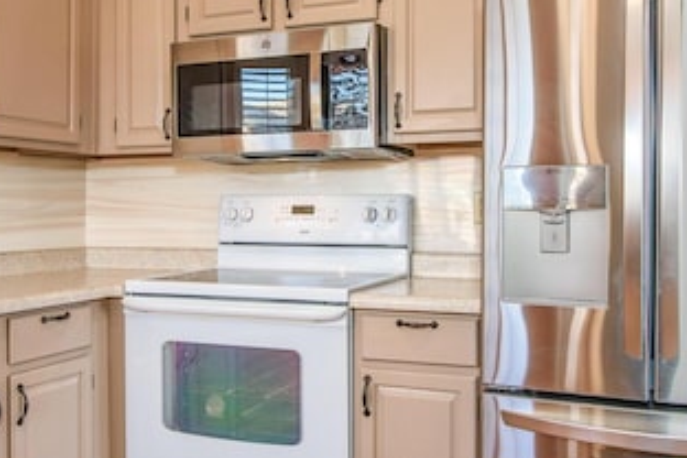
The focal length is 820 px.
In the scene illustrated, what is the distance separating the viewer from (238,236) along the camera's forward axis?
2978 millimetres

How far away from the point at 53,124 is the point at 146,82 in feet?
1.18

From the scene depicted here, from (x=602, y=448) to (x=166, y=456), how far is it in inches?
51.0

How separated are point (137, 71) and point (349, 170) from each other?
83 cm

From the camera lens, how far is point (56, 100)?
108 inches

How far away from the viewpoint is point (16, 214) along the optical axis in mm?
2941

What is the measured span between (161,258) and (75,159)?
541 mm

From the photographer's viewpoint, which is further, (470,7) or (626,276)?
(470,7)

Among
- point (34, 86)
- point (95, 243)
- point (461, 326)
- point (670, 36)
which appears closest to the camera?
point (670, 36)

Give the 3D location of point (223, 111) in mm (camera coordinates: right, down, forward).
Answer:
(-396, -385, 2691)

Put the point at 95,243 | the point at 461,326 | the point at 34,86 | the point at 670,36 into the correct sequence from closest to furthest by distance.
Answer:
the point at 670,36
the point at 461,326
the point at 34,86
the point at 95,243

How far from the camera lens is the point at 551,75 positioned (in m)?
1.87

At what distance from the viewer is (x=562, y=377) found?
1.87 metres

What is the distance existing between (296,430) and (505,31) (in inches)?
47.8

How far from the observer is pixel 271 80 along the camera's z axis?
262 centimetres

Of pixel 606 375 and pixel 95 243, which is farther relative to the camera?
pixel 95 243

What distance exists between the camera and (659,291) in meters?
1.78

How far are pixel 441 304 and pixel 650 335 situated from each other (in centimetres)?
55

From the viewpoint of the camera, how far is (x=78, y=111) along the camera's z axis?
2863 millimetres

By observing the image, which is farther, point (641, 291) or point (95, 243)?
point (95, 243)

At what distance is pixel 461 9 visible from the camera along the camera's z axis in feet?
8.28

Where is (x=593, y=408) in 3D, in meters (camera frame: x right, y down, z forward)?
(0.55, 0.40, 1.84)

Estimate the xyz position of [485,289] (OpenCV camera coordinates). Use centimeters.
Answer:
(33, 14, 193)
